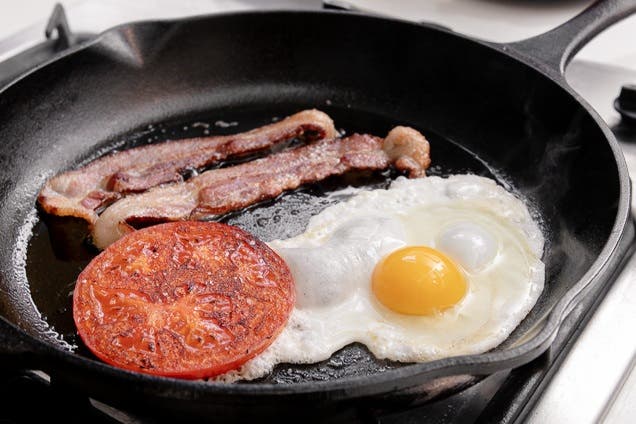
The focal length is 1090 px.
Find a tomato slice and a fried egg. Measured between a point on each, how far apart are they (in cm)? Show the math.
Tomato slice: pixel (183, 299), depth ≈ 42.4 cm
Fried egg: pixel (409, 274), depth ≈ 43.2 cm
Offset across the image ≈ 8.9 cm
Depth offset = 43.2 - 42.4 = 0.8 cm
Distance = √(offset across the image² + depth offset²) = √(8.9² + 0.8²) = 8.9 cm
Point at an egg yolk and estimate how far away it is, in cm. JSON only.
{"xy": [418, 281], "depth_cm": 42.9}
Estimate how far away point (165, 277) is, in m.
0.433
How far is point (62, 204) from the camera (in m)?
0.486
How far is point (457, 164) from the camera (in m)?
0.528
